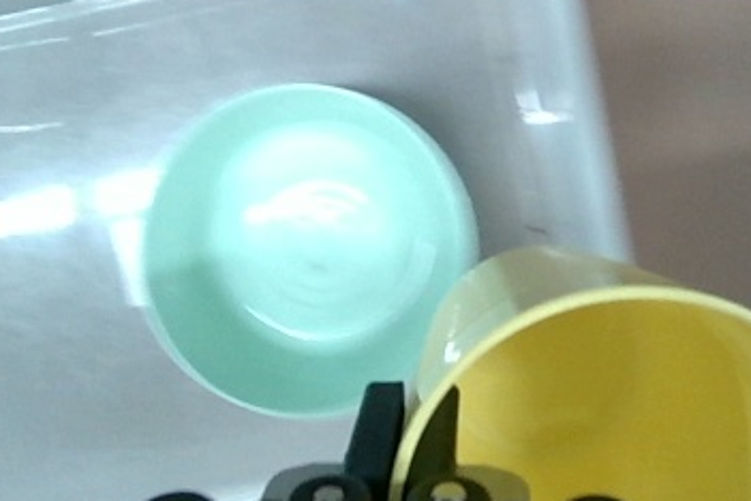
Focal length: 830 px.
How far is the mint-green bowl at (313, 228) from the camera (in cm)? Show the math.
Real size ≈ 12.5 cm
Edge pixels: (220, 393), (381, 103)
Apparent size = √((381 − 220)² + (393 − 103)²) = 332 px
Depth = focal length × real size / apparent size = 830 × 12.5 / 332 = 31.2 cm
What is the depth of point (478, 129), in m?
0.340
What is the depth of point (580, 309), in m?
0.204
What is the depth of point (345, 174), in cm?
33.8
